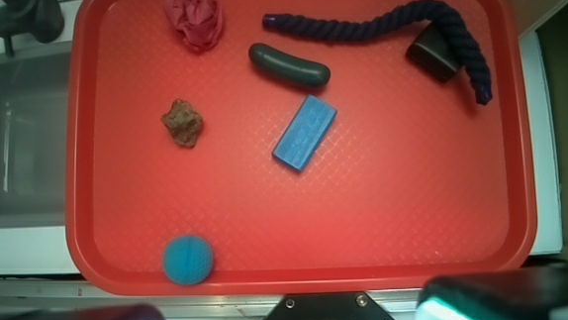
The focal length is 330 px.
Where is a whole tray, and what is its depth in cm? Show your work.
Location: (515, 164)
Opposite edges: (68, 131), (528, 131)
Size in the image = 528 - 68 = 460 px
True size ≈ 40.6 cm
Distance from the camera = focal length · true size / size in the image = 330 · 40.6 / 460 = 29.1 cm
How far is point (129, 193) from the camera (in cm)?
28.5
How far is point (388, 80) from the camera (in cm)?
29.7
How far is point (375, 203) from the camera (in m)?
0.290
